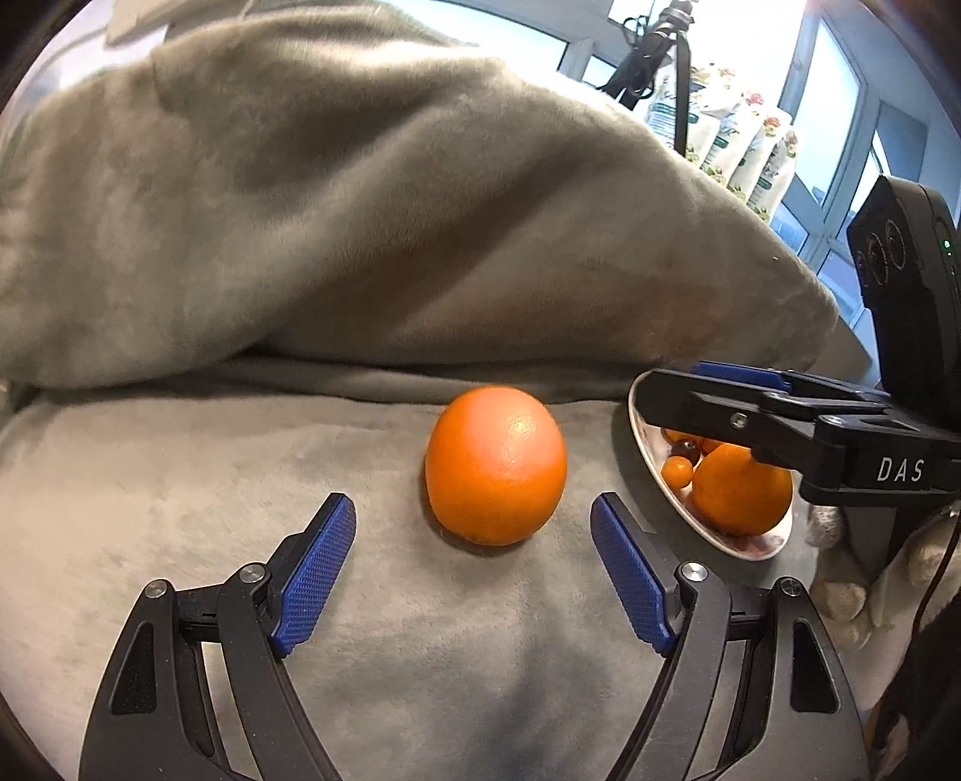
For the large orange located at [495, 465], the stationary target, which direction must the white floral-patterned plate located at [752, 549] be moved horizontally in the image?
Left.
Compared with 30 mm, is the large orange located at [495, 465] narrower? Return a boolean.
False
